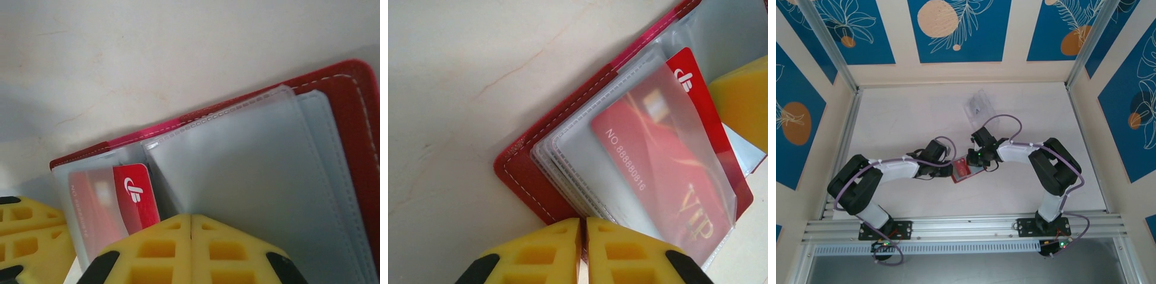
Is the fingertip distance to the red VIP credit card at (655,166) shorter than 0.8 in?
nope
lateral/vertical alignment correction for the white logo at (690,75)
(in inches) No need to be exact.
2 right and 2 up
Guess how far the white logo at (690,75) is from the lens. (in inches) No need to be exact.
4
